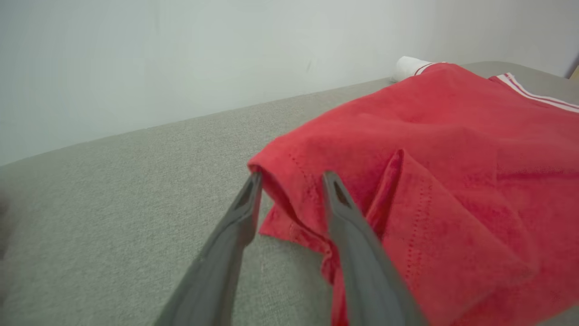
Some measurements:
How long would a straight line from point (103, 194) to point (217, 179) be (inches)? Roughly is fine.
4 inches or so.
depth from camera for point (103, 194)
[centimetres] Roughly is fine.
The depth is 19 centimetres.
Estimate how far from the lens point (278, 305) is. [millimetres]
The camera is 121 millimetres from point (278, 305).
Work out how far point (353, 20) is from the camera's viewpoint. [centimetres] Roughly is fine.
46 centimetres.
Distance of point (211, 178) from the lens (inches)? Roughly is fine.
8 inches from the camera.
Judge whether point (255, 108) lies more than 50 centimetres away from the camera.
no
